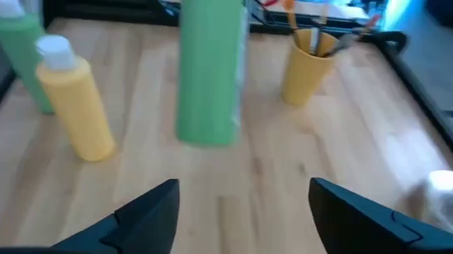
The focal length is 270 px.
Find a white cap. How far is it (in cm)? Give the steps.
Location: (54, 46)
Endpoints: (48, 35), (64, 70)
Size in the image = sqrt((64 - 48)^2 + (70 - 35)^2) = 38 px
Actual size: about 3.6 cm
Distance from the camera = focal length * actual size / size in the image = 270 * 3.6 / 38 = 25.6 cm
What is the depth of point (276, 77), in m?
0.519
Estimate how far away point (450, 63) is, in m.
2.304
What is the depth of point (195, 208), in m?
0.337
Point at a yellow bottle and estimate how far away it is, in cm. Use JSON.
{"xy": [64, 75], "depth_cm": 25.7}
